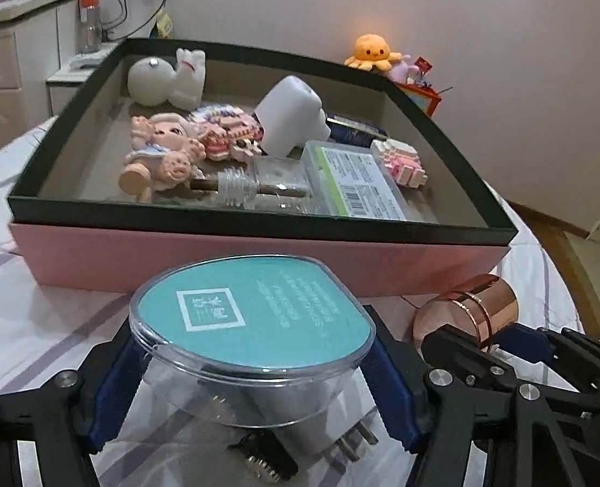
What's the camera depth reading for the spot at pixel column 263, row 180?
19.0 cm
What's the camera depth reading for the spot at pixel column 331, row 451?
12.6 cm
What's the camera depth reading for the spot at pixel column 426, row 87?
117.1 cm
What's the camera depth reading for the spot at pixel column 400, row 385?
7.9 cm
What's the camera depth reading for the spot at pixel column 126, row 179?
14.6 cm
